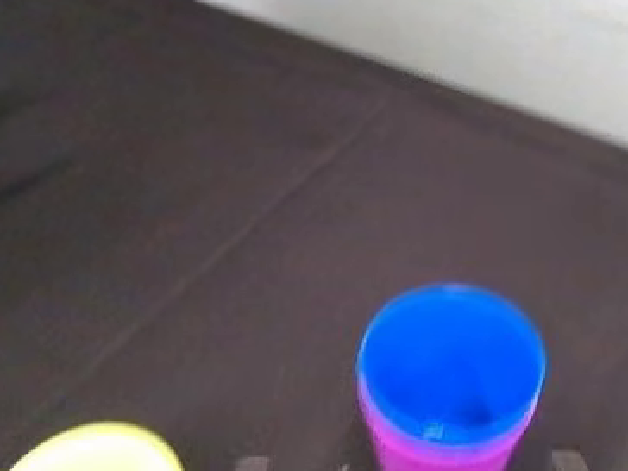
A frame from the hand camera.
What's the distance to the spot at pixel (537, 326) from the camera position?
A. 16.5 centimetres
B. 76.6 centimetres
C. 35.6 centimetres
C. 35.6 centimetres
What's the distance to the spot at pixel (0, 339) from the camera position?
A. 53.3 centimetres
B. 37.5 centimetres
B. 37.5 centimetres
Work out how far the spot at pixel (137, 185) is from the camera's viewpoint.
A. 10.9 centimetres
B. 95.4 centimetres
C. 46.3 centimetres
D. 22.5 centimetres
C. 46.3 centimetres
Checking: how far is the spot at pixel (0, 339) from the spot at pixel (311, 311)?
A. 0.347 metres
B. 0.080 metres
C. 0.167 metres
C. 0.167 metres
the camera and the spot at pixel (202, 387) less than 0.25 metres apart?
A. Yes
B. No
B. No
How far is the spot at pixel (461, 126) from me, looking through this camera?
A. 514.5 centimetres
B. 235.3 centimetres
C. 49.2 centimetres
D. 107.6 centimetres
C. 49.2 centimetres
